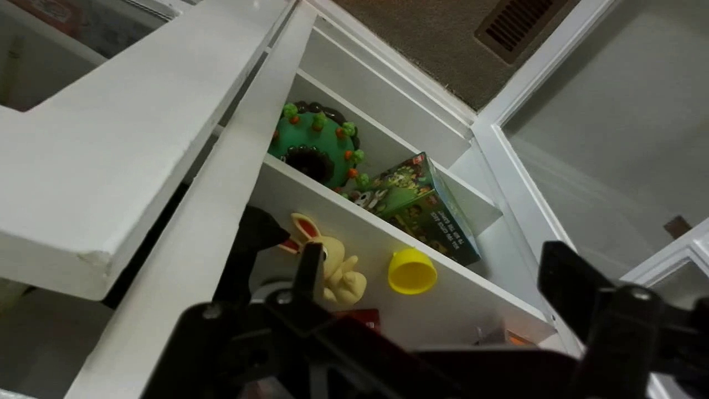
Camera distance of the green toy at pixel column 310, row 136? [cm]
67.2
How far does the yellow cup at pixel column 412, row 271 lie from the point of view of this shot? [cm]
50.2
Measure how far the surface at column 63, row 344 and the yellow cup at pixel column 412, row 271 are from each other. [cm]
42.5
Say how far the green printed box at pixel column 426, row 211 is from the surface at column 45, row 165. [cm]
57.6
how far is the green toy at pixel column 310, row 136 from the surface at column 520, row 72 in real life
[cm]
67.1
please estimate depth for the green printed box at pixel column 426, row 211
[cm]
68.0
